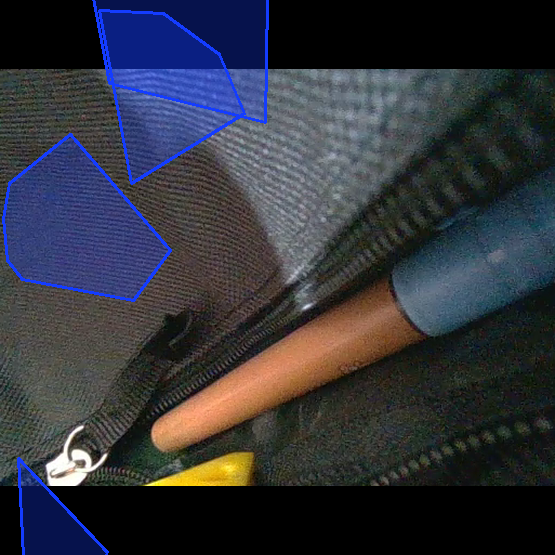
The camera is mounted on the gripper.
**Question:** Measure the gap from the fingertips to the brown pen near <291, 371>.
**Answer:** 2.8 cm

